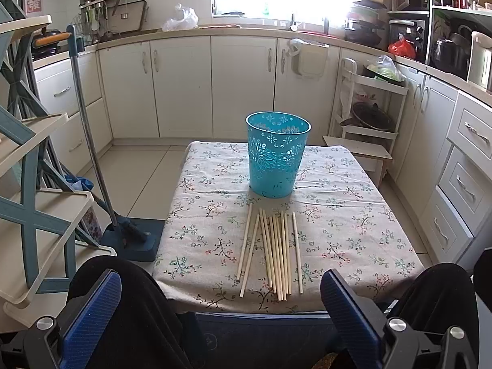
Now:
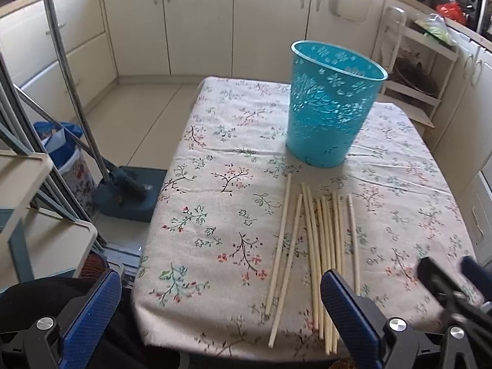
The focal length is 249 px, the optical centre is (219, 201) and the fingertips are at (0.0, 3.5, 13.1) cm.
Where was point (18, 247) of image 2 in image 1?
[70, 251]
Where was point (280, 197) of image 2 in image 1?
[244, 217]
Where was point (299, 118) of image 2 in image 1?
[254, 166]
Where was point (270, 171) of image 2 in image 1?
[238, 203]
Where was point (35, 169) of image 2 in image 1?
[81, 201]
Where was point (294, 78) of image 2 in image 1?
[249, 140]
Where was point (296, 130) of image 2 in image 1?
[253, 175]
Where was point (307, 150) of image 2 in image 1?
[261, 187]
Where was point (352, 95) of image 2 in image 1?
[284, 146]
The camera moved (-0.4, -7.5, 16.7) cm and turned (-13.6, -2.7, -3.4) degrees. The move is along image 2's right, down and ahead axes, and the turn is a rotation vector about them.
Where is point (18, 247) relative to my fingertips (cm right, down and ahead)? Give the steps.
Same point in image 1: (70, 251)
Lens distortion: too large to triangulate
Estimated depth ≈ 21.7 cm
Right of the camera ≈ -23.5 cm
Down from the camera ≈ 5.3 cm
Offset = (right, down, depth) − fingertips = (-23.5, 5.3, 21.7) − (0.0, 3.5, 13.1) = (-23.5, 1.8, 8.6) cm
Would closing now pinch that exact spot? no
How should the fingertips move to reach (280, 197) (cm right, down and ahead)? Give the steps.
Same point in image 1: (244, 217)
Lens distortion: small
Corrected for the turn = (244, 217) rotated by (13.6, 2.7, 3.4) degrees = (257, 159)
Shift in y = 159 − 197 = -38 px
Pixels from centre = 159 − 201 = -42 px
Depth = (focal length × move down − pixels from centre × move ahead) ÷ shift = (249 × (-7.5) − (-42) × 16.7) ÷ (-38) = (-1867.5 − (-701.4)) ÷ (-38) = -1166.1 ÷ (-38) = 30.7 cm
Right of the camera ≈ 7.7 cm
Down from the camera ≈ -0.6 cm
Offset = (right, down, depth) − fingertips = (7.7, -0.6, 30.7) − (0.0, 3.5, 13.1) = (7.7, -4.1, 17.6) cm
Would closing now pinch that exact spot? no
